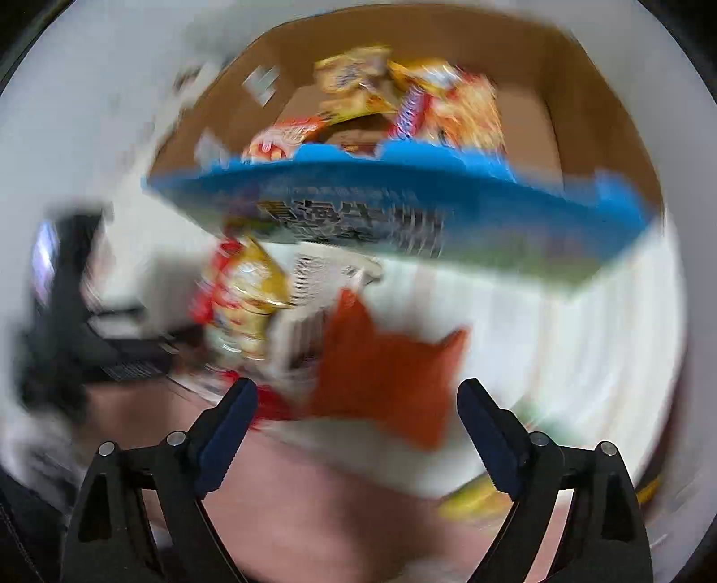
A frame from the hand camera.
The camera is separated from the spot at pixel [504, 505] by 6.4 inches.
When the spot at pixel [182, 221] and the spot at pixel [557, 366] are compared by distance to the camera, the closer is the spot at pixel [557, 366].
In this image, the depth of the spot at pixel [257, 459] is roughly 8.6 inches.
The camera's distance to the orange-red sachet near [390, 381] comes out to 8.2 inches.
The spot at pixel [400, 279] is at a depth of 8.9 inches.
The range from the camera to the spot at pixel [535, 291] is 7.8 inches.
The spot at pixel [335, 536] sits 7.3 inches from the camera.
